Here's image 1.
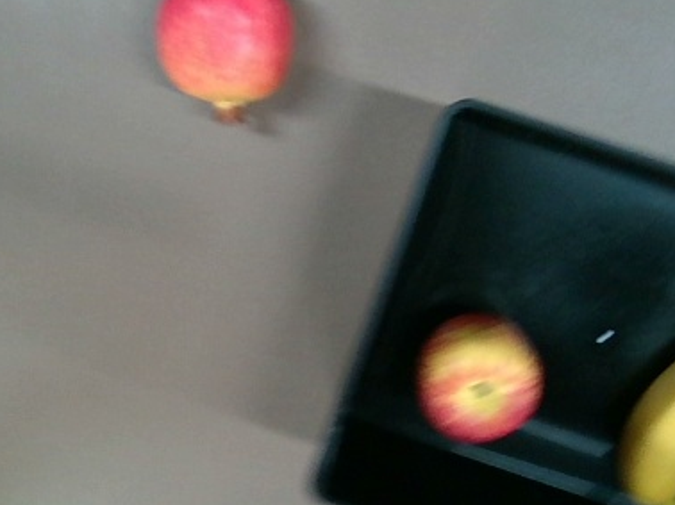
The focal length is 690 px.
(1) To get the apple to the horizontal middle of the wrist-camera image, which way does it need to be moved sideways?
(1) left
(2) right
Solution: (1)
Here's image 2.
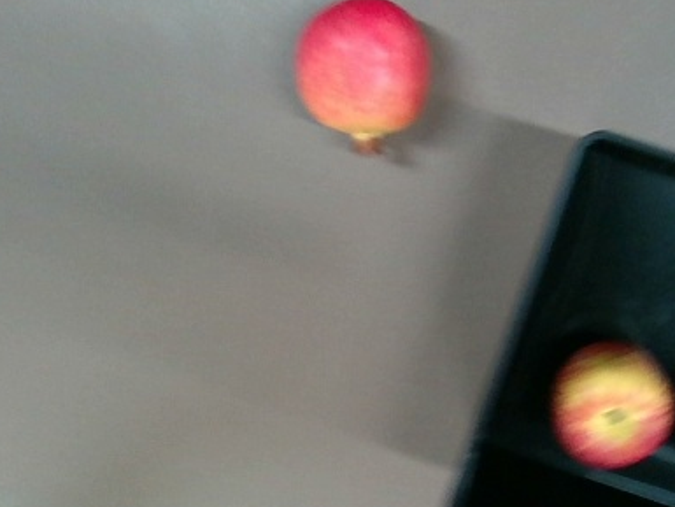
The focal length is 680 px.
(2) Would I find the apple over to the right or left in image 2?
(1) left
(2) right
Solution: (2)
